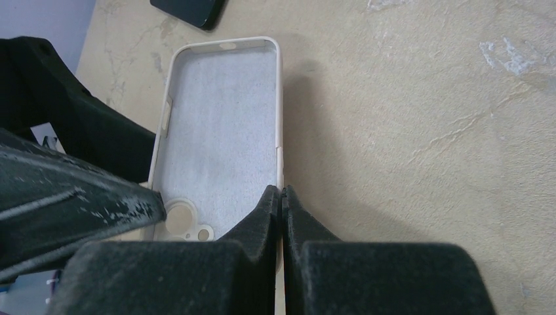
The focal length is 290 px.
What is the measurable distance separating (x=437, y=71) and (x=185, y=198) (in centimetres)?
15.5

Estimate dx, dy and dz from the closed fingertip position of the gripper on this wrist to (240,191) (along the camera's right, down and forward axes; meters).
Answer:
(-0.022, 0.001, 0.006)

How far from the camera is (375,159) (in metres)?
0.169

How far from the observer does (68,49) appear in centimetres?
52.5

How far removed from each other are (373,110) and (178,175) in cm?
12.2

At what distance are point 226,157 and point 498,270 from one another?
14.6cm

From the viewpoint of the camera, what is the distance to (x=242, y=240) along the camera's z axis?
0.259 ft

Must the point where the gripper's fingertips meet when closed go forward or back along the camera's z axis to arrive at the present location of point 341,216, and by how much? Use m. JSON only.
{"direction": "forward", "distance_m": 0.029}

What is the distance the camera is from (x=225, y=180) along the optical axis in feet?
0.524

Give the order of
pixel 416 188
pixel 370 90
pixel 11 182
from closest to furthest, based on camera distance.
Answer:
pixel 11 182
pixel 416 188
pixel 370 90

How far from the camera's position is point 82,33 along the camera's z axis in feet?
1.717

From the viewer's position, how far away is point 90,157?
7.11 inches

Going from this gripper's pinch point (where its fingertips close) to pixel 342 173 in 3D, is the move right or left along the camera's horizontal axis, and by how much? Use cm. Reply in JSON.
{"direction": "right", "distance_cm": 3.9}

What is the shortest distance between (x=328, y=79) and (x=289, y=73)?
36 mm

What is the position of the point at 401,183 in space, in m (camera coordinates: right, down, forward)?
(0.066, 0.012, 0.159)

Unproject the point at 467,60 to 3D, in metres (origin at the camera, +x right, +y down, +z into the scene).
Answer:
(0.095, -0.053, 0.145)

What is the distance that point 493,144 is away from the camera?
0.135 meters

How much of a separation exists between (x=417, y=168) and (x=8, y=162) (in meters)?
0.184

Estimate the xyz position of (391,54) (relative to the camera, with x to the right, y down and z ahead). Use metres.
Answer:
(0.065, -0.064, 0.169)

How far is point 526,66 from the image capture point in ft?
0.427

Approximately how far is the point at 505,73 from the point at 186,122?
0.173m

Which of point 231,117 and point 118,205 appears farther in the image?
point 231,117

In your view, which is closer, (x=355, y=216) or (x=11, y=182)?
(x=11, y=182)

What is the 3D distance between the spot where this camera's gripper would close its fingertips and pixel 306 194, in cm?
5.0

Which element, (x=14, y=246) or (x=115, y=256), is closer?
(x=115, y=256)

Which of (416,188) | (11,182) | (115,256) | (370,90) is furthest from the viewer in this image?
(370,90)

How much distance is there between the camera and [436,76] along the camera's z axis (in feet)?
0.501
